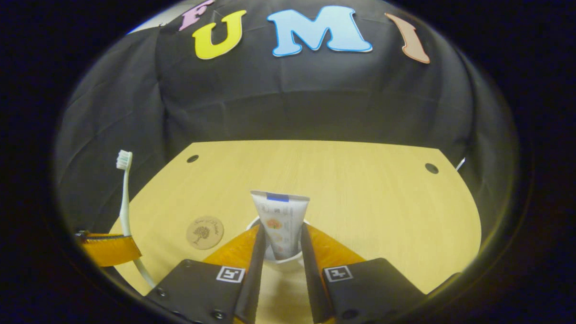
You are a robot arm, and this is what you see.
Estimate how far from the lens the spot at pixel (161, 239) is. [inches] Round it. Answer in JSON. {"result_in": 8}
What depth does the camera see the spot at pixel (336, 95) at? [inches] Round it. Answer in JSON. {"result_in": 18}
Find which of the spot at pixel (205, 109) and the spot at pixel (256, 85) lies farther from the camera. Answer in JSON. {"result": "spot at pixel (205, 109)"}
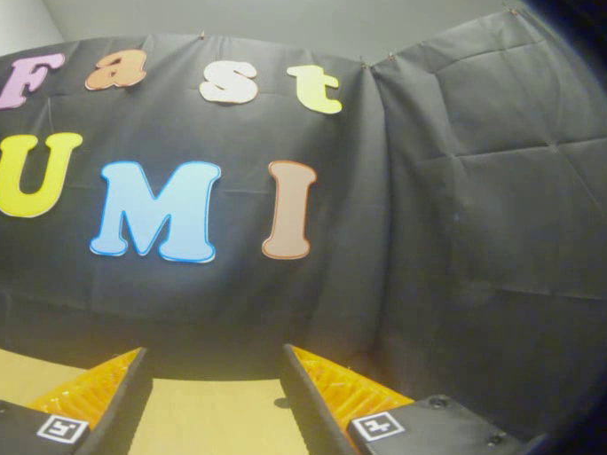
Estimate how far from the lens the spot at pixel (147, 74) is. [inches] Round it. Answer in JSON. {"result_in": 27}
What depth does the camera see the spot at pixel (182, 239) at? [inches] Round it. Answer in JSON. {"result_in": 26}
